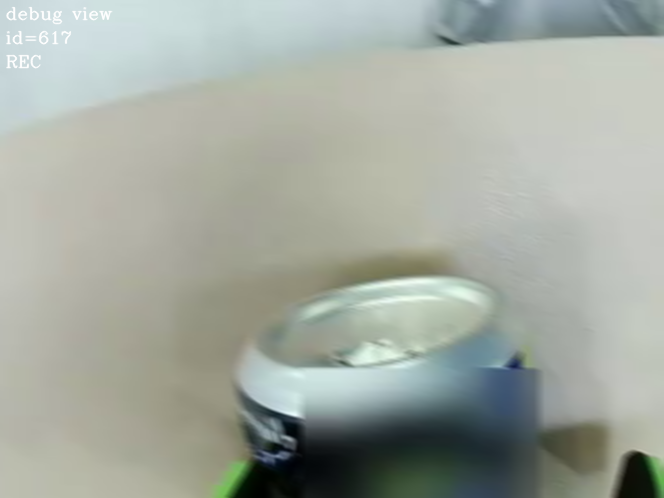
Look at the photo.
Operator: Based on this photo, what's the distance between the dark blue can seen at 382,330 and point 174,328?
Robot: ~45 mm
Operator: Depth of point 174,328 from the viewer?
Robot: ~130 mm
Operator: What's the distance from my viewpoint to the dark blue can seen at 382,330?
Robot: ~117 mm
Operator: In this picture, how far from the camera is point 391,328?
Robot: ~116 mm
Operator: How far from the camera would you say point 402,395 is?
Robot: ~103 mm
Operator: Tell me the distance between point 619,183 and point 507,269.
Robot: ~33 mm
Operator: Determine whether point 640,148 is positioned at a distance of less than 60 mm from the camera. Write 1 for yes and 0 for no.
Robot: 0
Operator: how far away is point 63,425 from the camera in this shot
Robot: ~131 mm
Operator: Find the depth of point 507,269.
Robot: ~132 mm
